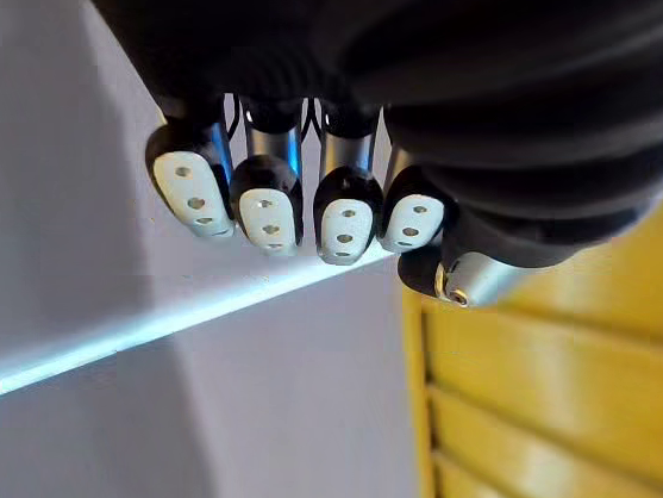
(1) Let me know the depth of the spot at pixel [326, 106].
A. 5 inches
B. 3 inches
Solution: A
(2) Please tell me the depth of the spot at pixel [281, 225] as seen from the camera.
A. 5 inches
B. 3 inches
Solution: A
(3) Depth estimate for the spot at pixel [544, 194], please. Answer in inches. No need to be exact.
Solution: 3 inches
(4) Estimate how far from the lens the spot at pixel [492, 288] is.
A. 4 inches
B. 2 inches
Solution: A
